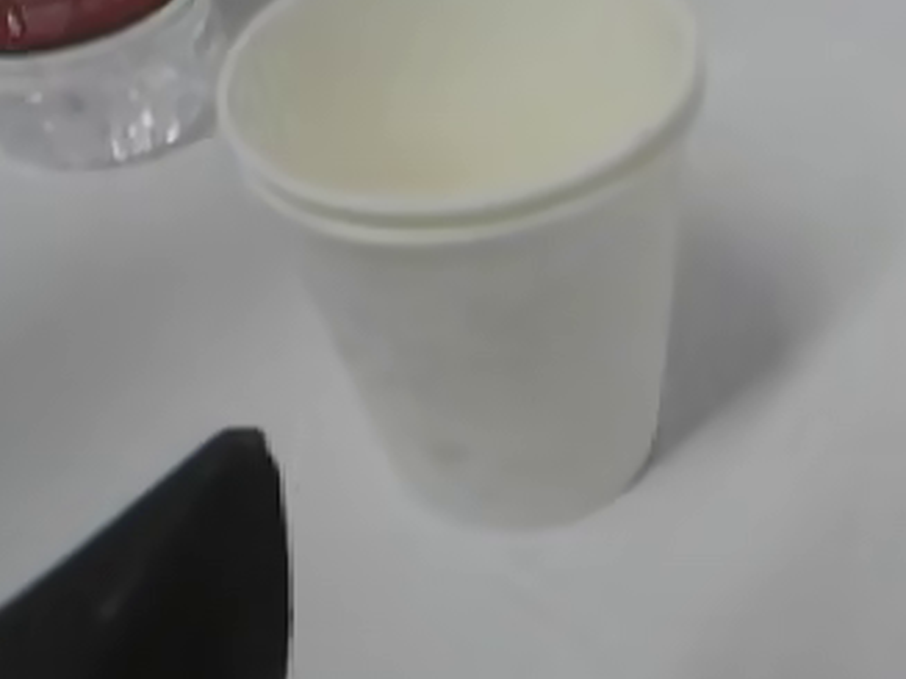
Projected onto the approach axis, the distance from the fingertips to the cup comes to 7.6 cm.
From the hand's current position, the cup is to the left.
